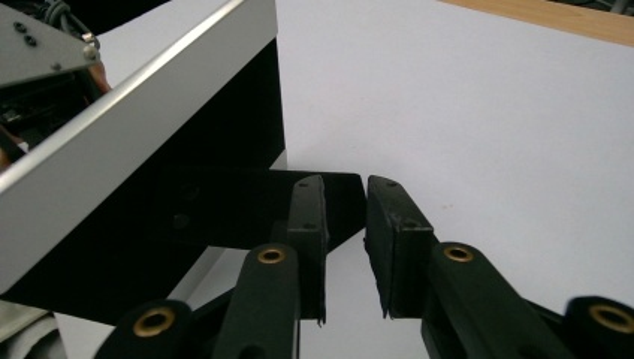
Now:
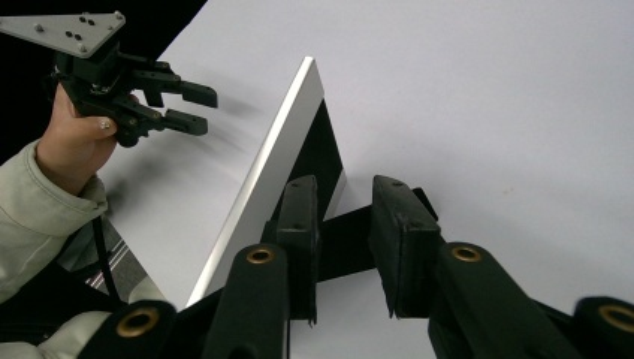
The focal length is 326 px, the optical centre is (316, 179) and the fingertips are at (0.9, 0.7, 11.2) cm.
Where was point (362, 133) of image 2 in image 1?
[314, 128]
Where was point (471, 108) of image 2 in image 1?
[426, 125]
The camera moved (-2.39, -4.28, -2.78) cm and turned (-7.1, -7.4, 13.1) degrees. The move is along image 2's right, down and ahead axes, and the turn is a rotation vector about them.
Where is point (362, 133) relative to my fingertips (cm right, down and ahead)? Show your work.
Match in image 1: (314, 128)
Lens distortion: small
Corrected for the turn = (314, 128) rotated by (7.1, 7.4, -13.1) degrees = (340, 82)
Shift in y = 82 - 133 = -51 px
Pixels from centre = 82 - 179 = -97 px
Depth = (focal length * move down - pixels from centre * move ahead) / shift = (326 * (-4.28) - (-97) * (-2.78)) / (-51) = (-1395.28 - 269.66) / (-51) = -1664.94 / (-51) = 32.6 cm
Right of the camera = (x - centre x) * depth / focal length = (362 - 316) * 32.6 / 326 = 4.6 cm
Down from the camera = (y - centre y) * depth / focal length = (133 - 179) * 32.6 / 326 = -4.6 cm
Offset = (right, down, depth) - fingertips = (4.6, -4.6, 32.6) - (0.9, 0.7, 11.2) = (3.7, -5.3, 21.4) cm
Is that point where the fingertips would close? no
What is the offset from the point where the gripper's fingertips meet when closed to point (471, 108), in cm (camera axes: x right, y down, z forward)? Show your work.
Match in image 1: (426, 125)
Lens distortion: small
Corrected for the turn = (426, 125) rotated by (7.1, 7.4, -13.1) degrees = (458, 48)
Shift in y = 48 - 108 = -60 px
Pixels from centre = 48 - 179 = -131 px
Depth = (focal length * move down - pixels from centre * move ahead) / shift = (326 * (-4.28) - (-131) * (-2.78)) / (-60) = (-1395.28 - 364.18) / (-60) = -1759.46 / (-60) = 29.3 cm
Right of the camera ≈ 14.1 cm
Down from the camera ≈ -6.4 cm
Offset = (right, down, depth) - fingertips = (14.1, -6.4, 29.3) - (0.9, 0.7, 11.2) = (13.2, -7.1, 18.1) cm
Is that point where the fingertips would close? no
